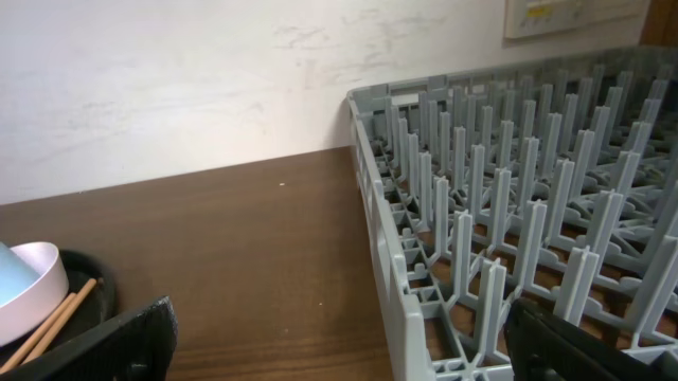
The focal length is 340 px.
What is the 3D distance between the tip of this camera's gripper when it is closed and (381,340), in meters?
0.201

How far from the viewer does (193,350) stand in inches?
11.47

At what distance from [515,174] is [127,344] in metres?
0.460

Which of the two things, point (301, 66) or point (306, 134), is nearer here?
point (301, 66)

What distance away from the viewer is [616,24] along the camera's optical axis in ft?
1.820

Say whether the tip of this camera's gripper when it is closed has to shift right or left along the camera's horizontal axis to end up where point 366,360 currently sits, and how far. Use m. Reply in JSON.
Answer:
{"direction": "right", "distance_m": 0.023}

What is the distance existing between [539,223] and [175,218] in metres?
0.447

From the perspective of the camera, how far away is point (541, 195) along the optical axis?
391 mm

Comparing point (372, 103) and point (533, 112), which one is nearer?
point (533, 112)

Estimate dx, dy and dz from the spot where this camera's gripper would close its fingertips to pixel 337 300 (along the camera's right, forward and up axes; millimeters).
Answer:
(2, 221, -67)

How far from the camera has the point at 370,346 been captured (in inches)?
10.61

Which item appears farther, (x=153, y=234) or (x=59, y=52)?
(x=59, y=52)

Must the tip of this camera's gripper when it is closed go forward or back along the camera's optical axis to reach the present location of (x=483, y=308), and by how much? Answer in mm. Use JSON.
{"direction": "forward", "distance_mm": 126}

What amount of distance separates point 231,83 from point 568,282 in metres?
0.512

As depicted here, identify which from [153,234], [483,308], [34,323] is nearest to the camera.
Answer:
[483,308]

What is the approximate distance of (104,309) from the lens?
1.108ft

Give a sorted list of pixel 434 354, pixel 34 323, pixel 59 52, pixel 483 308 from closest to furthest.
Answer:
1. pixel 483 308
2. pixel 434 354
3. pixel 34 323
4. pixel 59 52

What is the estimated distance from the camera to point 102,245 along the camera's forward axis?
1.506 ft

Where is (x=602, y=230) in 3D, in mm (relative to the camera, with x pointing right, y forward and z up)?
(209, 267, -32)

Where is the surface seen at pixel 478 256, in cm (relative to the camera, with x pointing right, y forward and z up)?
(12.6, 30.4, -6.0)

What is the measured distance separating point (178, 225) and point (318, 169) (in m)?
0.221

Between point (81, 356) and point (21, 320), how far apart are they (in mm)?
363

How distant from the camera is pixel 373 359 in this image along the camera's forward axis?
26.0 cm

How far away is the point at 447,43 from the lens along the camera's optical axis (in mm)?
548

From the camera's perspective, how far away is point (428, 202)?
36.5 centimetres

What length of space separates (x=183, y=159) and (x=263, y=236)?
11.09 inches

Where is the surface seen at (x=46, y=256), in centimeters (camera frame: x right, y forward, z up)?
(-31.9, 37.4, -7.4)
